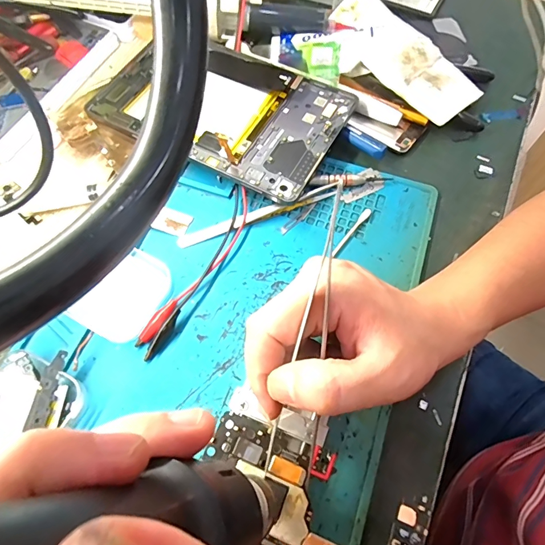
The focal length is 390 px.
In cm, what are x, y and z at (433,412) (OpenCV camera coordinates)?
(10.3, 9.0, 25.1)

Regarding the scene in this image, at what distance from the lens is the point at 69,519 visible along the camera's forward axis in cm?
7.1

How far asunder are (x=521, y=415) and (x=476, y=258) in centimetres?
31.8

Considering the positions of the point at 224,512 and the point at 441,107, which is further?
the point at 441,107

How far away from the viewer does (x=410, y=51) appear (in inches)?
14.07

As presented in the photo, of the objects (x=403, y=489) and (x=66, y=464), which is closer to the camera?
(x=66, y=464)

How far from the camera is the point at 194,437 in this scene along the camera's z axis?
10.8 cm

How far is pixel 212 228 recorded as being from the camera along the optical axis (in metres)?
0.30

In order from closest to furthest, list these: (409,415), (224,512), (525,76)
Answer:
(224,512)
(409,415)
(525,76)

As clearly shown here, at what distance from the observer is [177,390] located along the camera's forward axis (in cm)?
25.7

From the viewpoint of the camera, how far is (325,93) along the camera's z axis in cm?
34.8

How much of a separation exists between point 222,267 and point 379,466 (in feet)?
0.55

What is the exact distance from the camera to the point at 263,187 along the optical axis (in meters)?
0.31

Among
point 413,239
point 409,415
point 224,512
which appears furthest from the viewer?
point 413,239

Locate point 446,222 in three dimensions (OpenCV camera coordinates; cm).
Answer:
(14.0, -4.0, 31.4)

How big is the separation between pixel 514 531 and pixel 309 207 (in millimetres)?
268

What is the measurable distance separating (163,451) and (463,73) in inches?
15.83

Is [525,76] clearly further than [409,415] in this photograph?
Yes

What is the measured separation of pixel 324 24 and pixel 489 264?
291 mm

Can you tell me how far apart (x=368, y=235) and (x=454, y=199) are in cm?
8.3

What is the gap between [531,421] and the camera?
0.45 metres

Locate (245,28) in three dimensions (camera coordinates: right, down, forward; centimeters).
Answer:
(-2.6, -23.9, 38.5)

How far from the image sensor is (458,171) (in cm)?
33.4
